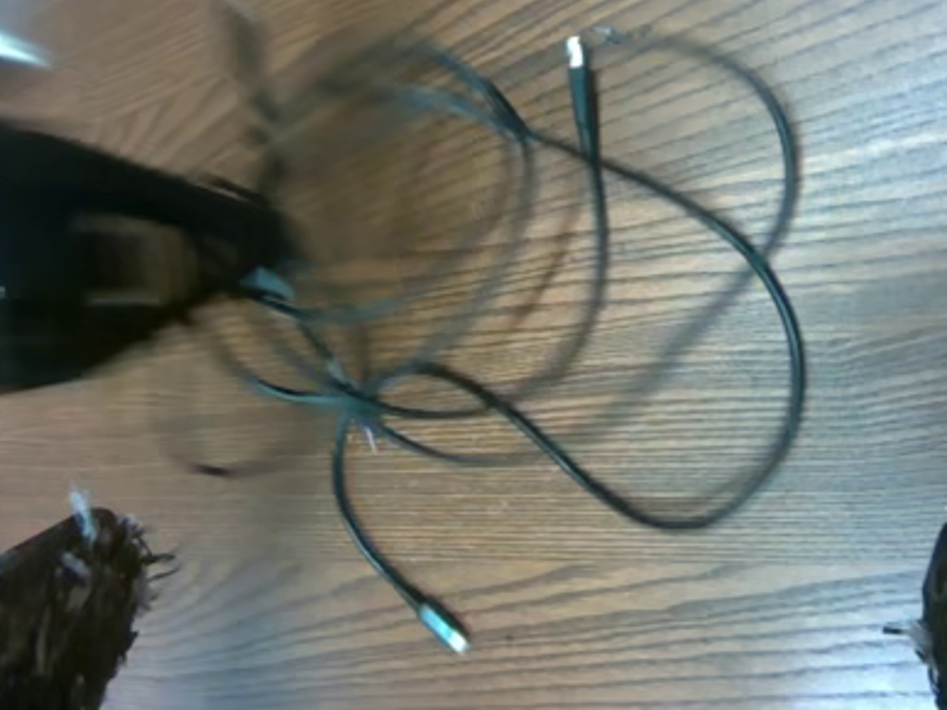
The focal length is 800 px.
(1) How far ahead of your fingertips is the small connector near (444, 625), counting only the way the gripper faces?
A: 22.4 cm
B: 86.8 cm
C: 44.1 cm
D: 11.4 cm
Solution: A
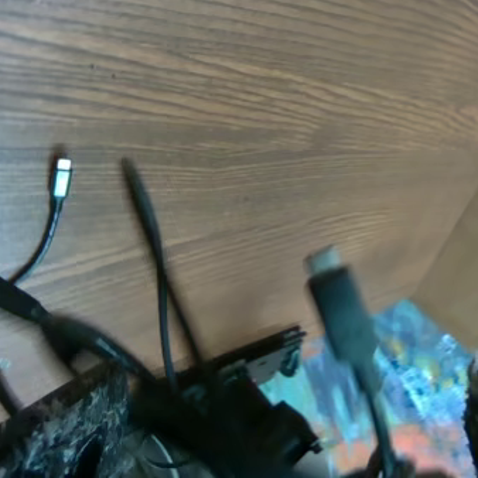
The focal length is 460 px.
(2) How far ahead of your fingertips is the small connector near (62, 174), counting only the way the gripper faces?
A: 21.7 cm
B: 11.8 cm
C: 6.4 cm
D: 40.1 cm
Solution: A
